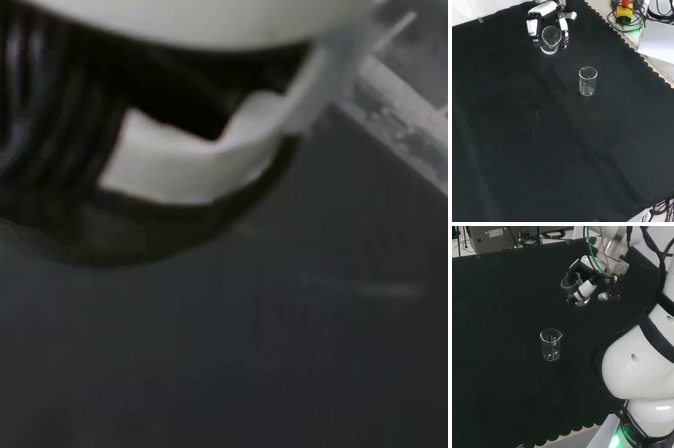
Depth of the point at <252, 341> from the viewer? Report lengths in inches. No need to be exact. Return JSON. Answer: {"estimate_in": 15}
Depth to the point at <139, 315>, please. Report lengths in inches. No need to be exact. Return JSON. Answer: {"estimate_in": 17}
Is the point at <436, 329> farther from the camera than the point at <25, 287>? Return JSON. Answer: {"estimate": false}
What's the depth to the point at <74, 302>? Report lengths in inches. No need to be exact. Return JSON. Answer: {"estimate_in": 18}
